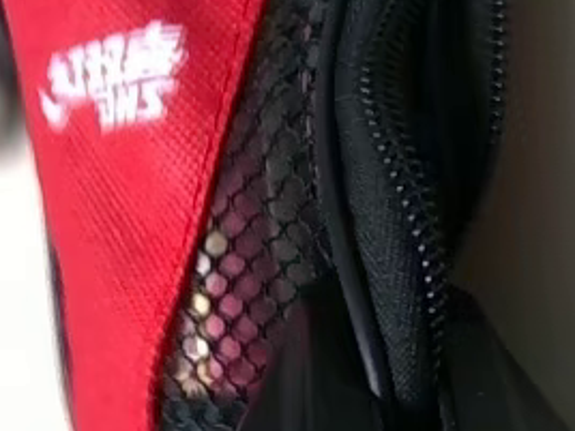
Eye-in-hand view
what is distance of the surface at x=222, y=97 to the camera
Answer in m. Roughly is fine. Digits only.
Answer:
0.13
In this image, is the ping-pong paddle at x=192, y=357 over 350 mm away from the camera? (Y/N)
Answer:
N
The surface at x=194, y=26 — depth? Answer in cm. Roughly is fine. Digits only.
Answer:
14
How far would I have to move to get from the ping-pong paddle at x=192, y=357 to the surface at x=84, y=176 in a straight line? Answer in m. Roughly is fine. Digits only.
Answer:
0.04
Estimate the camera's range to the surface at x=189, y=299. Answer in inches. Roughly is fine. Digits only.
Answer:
5
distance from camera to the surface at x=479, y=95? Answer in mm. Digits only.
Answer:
120
